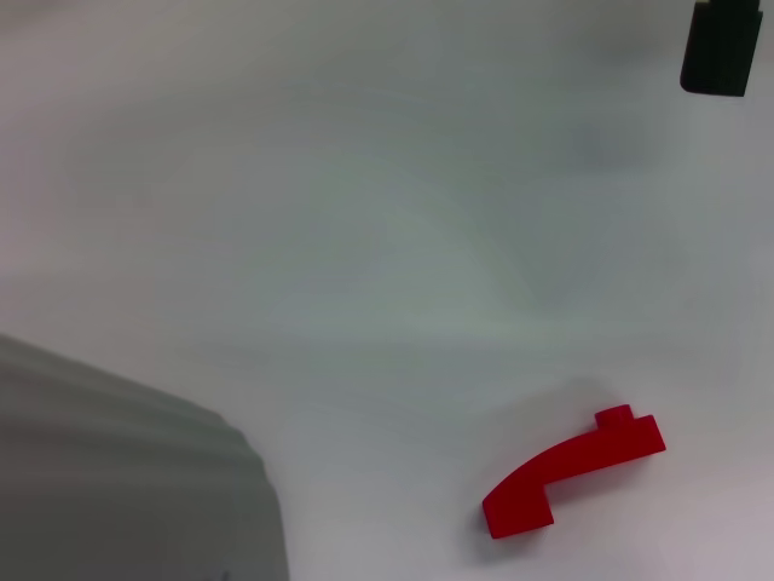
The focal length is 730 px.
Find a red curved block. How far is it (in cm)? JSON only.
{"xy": [575, 470], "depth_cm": 18.4}
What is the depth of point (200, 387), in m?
0.22
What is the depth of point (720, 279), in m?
0.20
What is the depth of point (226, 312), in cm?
22.0
